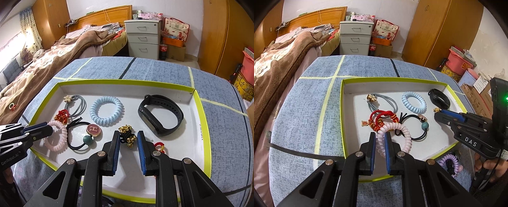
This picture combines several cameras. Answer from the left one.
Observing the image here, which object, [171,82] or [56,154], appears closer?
[56,154]

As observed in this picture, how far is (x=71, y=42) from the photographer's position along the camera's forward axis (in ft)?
3.38

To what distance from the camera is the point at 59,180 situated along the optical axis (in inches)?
1.66

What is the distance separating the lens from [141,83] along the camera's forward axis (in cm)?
15.6

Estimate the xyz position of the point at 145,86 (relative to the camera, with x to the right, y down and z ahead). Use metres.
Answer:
(0.029, -0.027, 0.156)

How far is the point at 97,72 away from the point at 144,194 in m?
0.27

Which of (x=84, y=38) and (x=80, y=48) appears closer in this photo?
(x=80, y=48)

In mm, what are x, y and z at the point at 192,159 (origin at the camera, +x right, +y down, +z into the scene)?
(84, 71, 97)

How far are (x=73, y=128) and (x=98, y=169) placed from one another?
11.3cm

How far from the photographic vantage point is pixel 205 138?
0.09m

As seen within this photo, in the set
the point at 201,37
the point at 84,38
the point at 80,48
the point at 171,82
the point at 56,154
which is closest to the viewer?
the point at 56,154

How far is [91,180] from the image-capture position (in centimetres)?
4.6

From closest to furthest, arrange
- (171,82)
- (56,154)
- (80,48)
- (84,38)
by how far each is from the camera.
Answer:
1. (56,154)
2. (171,82)
3. (80,48)
4. (84,38)

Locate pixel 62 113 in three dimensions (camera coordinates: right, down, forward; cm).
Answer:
(-11.1, 1.6, 15.1)

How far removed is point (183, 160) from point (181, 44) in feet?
4.87

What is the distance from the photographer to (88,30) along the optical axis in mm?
1215

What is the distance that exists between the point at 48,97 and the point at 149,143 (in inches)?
8.39

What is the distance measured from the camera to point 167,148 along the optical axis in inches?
4.45

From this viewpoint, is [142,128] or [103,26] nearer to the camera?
[142,128]

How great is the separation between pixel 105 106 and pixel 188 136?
137 millimetres

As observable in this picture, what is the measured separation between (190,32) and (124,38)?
0.99m

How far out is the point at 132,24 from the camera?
35.42 inches

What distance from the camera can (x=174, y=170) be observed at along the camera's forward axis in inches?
2.33
